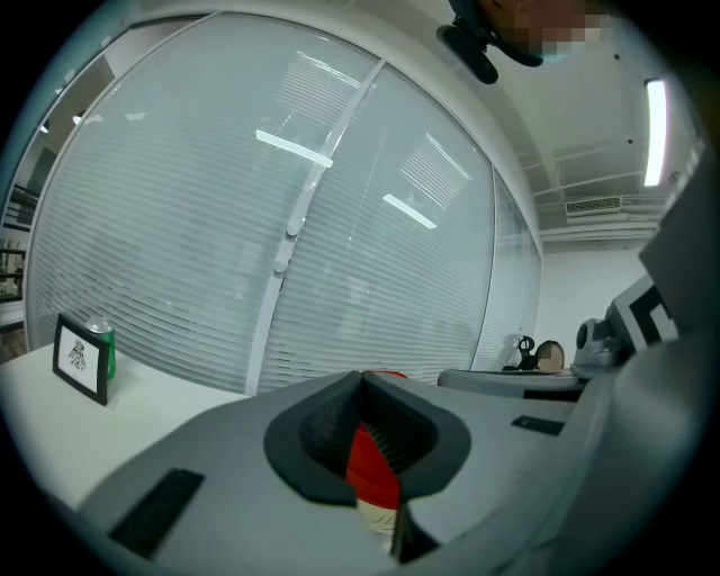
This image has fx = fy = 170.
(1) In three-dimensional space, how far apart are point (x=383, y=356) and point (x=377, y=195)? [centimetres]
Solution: 52.5 centimetres
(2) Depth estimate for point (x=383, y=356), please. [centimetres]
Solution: 53.3 centimetres
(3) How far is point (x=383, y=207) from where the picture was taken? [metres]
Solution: 0.515 metres
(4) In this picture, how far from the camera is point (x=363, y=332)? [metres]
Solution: 0.498 metres
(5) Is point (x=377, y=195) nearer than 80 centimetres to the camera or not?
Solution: yes
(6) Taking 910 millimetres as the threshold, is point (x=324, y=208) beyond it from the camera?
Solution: no
